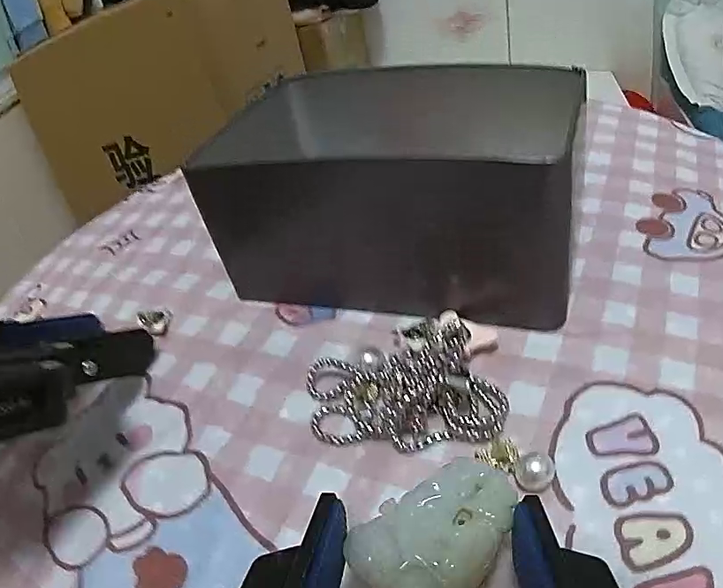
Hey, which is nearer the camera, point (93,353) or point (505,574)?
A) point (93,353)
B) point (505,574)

B)

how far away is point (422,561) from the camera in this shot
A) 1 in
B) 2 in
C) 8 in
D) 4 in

D)

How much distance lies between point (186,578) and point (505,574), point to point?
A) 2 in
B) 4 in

B)

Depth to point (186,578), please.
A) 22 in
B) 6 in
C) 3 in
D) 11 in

B)

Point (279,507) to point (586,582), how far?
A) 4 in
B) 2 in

A)

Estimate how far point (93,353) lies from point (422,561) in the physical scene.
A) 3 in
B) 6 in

B)

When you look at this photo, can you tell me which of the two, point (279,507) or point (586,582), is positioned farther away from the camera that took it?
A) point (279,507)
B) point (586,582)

A)

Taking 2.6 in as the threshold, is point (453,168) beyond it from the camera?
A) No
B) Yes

B)

